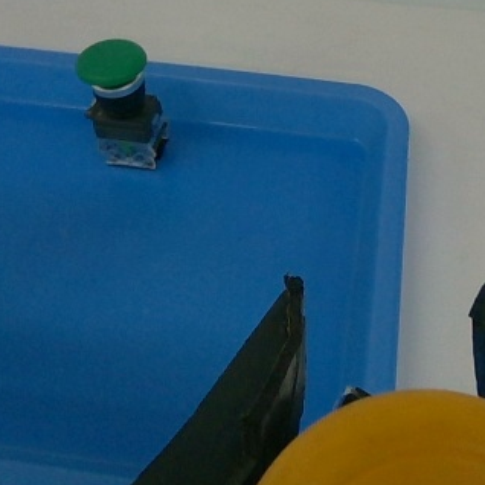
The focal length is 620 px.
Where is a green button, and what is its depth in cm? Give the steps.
Position in the image: (110, 64)
Endpoints: (77, 63), (145, 63)
Size in pixels = 145 - 77 = 68 px
Real size ~ 3.7 cm
Distance from the camera = focal length * real size / size in pixels = 620 * 3.7 / 68 = 33.7 cm
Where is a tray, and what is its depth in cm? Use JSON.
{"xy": [44, 302], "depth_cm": 32.1}
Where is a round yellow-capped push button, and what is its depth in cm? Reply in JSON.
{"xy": [401, 455], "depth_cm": 6.2}
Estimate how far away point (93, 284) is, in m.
0.329
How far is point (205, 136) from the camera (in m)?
0.403
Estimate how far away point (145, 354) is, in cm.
30.4
